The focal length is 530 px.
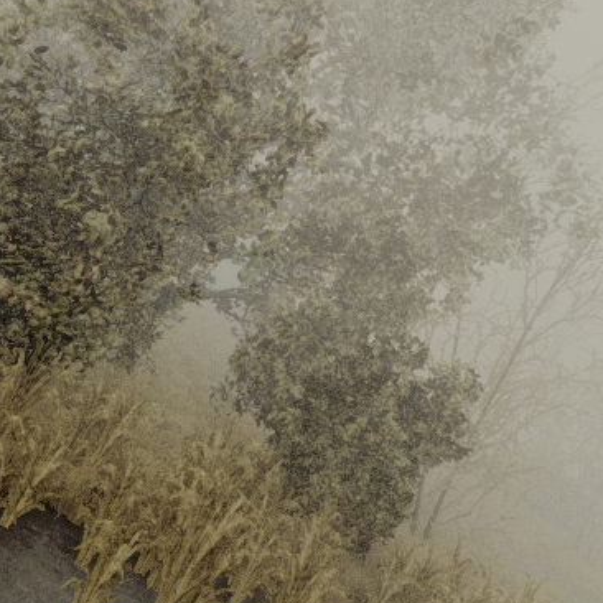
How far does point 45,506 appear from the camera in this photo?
714 centimetres

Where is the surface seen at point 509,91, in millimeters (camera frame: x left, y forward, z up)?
(-4516, 11362, 4628)

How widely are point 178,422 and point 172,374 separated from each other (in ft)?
10.8

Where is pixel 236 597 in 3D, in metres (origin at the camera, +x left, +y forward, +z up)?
(0.91, 7.62, -3.88)

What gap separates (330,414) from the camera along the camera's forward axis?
986 cm

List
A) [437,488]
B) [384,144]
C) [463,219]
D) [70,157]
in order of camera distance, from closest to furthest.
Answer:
[70,157], [384,144], [463,219], [437,488]

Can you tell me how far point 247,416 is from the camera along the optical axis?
1761cm

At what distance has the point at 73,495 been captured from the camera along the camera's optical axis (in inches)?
282

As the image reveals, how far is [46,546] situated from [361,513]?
4865 millimetres

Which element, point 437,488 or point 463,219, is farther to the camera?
point 437,488

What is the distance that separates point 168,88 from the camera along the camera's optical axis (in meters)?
10.5

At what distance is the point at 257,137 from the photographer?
6.51 metres

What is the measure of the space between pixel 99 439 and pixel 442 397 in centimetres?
632

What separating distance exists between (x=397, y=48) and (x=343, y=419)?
772 cm

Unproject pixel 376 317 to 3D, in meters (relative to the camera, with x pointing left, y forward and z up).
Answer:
(-1.53, 11.39, -0.25)

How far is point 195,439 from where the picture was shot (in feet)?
29.3

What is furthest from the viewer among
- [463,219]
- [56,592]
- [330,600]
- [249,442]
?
[463,219]

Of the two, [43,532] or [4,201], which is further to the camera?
[43,532]

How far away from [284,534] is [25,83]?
7656mm

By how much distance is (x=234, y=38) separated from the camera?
997 centimetres

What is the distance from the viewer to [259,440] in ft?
44.8

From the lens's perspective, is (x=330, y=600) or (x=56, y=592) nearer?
(x=56, y=592)

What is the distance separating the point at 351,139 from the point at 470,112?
282 cm
